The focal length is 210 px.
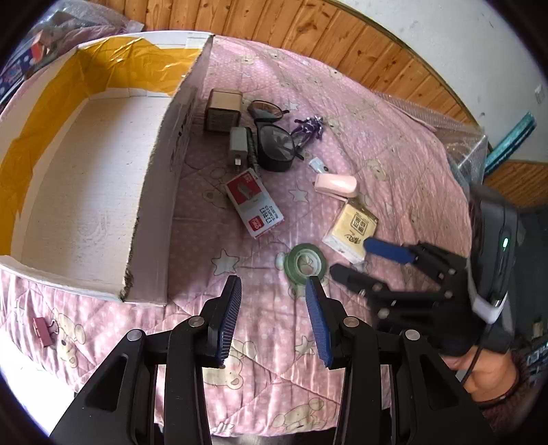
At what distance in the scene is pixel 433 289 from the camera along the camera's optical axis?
0.29 metres

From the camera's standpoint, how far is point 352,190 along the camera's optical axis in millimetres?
243

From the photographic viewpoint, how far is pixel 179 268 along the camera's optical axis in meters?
0.19

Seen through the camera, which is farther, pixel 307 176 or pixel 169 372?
pixel 307 176

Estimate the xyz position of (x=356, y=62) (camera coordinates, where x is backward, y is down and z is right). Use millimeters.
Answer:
(-462, -504, 262)

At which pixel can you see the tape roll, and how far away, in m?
[305,263], 0.234 m

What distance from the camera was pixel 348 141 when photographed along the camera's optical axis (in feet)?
1.18

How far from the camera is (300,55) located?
46.6cm

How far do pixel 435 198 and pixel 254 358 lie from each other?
540mm

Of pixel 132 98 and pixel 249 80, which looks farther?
pixel 249 80

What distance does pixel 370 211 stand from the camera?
287mm

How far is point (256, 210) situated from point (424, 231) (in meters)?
0.35

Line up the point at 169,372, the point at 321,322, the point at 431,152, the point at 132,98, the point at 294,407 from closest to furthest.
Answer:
the point at 169,372 < the point at 321,322 < the point at 294,407 < the point at 132,98 < the point at 431,152

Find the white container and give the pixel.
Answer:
(150, 191)

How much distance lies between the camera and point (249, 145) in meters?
0.25

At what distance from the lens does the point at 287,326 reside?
7.84 inches

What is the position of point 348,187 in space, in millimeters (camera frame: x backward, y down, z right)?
(-244, -49, 95)

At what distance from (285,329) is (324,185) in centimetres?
17.8

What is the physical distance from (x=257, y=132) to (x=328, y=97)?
0.910ft
